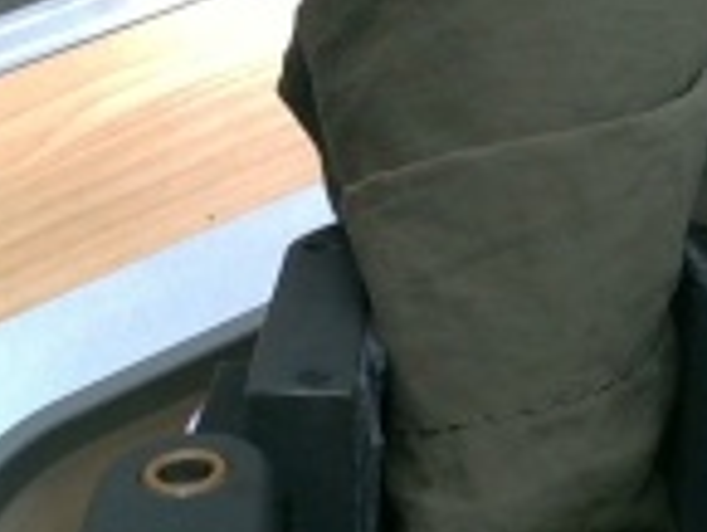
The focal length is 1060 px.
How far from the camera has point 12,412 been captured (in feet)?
0.922

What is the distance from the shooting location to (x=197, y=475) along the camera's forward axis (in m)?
0.074

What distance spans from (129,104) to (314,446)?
297 mm

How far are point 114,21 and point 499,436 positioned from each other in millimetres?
1292

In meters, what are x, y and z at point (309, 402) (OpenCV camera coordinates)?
(-0.003, 0.010, 0.075)

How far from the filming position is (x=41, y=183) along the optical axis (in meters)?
0.341

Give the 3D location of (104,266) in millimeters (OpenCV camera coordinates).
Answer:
(-75, 0, 326)

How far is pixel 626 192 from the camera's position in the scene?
7.9 cm

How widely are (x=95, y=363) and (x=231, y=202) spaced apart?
0.242 feet

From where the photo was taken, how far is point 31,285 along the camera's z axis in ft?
1.056

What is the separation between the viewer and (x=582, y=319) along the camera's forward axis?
0.263 feet

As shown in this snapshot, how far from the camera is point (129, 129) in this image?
1.155 feet

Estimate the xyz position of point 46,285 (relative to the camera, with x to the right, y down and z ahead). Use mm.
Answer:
(-91, 6, 322)

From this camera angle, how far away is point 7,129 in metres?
0.353

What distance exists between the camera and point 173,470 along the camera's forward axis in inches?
2.92
